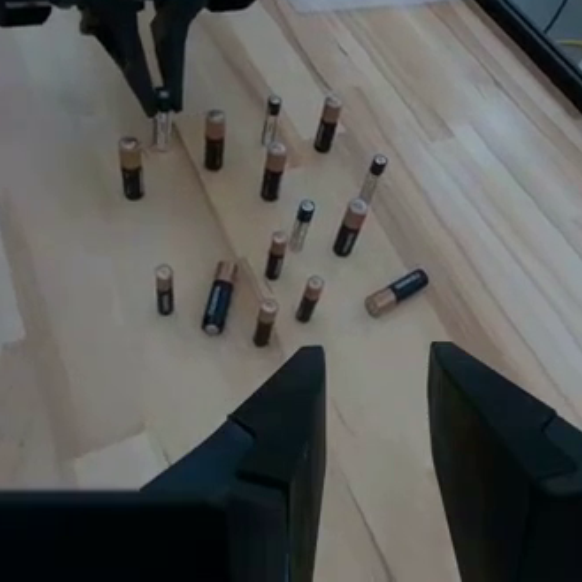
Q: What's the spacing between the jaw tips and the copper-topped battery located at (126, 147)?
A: 30.0 cm
